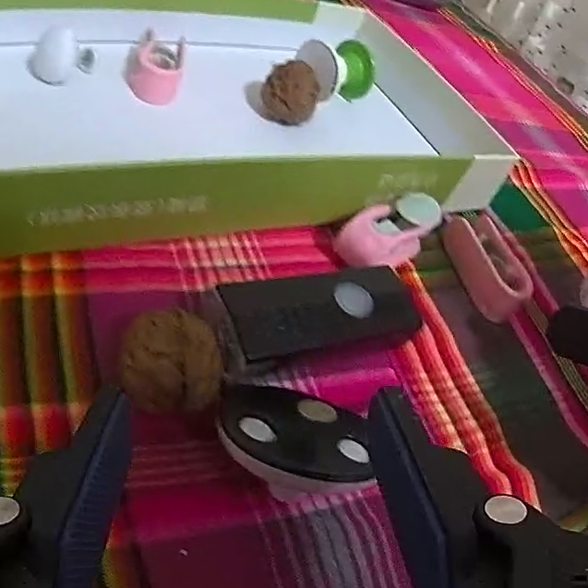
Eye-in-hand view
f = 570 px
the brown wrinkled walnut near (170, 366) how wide 2.7 cm
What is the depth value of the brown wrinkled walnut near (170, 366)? 14.3 cm
